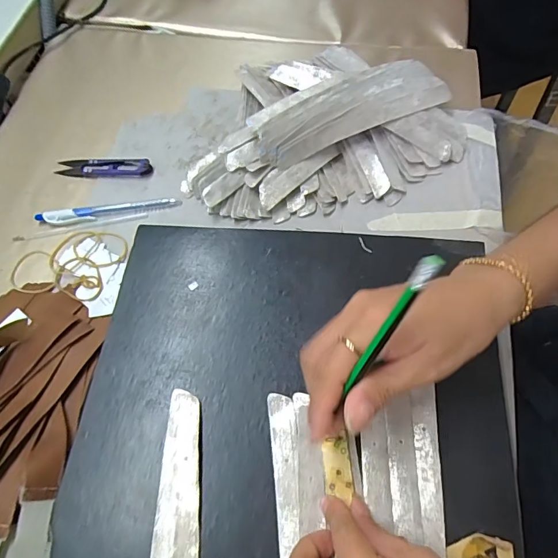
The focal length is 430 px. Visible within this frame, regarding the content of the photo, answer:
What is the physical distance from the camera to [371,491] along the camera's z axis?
0.286 metres

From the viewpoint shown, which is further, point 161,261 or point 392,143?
point 392,143

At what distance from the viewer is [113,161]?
1.447 ft

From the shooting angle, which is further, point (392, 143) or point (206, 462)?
point (392, 143)

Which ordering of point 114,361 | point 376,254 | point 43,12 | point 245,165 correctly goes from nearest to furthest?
point 114,361
point 376,254
point 245,165
point 43,12

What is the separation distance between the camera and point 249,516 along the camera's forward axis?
0.281 metres

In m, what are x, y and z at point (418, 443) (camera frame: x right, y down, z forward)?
(0.097, 0.114, 0.297)

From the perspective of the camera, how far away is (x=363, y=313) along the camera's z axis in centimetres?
24.4

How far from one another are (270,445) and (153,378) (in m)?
0.101

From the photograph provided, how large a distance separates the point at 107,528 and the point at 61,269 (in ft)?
0.723

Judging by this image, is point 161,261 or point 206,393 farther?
point 161,261

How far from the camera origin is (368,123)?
0.412 metres

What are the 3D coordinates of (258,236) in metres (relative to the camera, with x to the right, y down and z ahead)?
(-0.019, -0.038, 0.379)

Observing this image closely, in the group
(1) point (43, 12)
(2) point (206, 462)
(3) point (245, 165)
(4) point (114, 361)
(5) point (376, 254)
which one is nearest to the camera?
(2) point (206, 462)

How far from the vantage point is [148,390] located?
0.320 metres

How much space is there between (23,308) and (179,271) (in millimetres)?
136

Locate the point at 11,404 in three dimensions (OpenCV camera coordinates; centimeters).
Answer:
(-19.5, 9.2, 31.2)

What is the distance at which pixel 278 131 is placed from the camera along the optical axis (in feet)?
1.305

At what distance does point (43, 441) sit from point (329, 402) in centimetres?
21.4

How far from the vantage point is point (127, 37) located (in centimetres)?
53.9

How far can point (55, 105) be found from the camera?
497mm

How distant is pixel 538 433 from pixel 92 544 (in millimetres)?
329

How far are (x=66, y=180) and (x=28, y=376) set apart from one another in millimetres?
210
